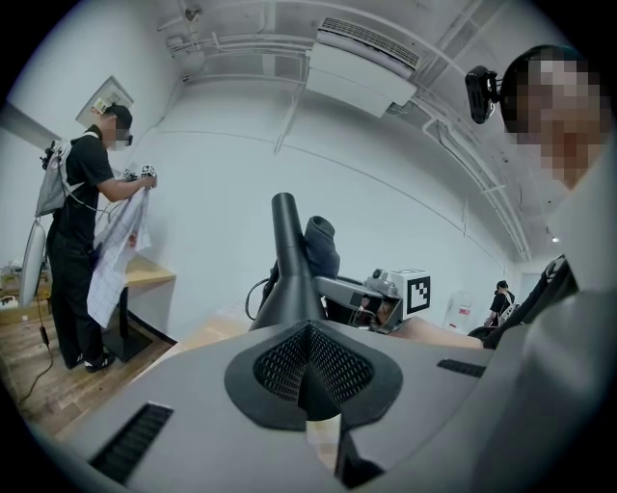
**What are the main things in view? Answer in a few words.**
People, gripper, cloth, table, air conditioner, ceiling pipes

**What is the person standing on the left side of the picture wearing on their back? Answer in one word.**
Backpack

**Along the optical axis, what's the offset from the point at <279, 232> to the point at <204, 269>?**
Taking the point at <279, 232> as the reference, the point at <204, 269> is farther away by 0.90 m.

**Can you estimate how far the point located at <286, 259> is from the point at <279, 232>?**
distance from the point at <279, 232> to the point located at <286, 259> is roughly 0.04 m

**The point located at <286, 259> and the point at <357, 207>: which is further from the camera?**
Of the point located at <286, 259> and the point at <357, 207>, the more remote from the camera is the point at <357, 207>.

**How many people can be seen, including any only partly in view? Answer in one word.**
Three

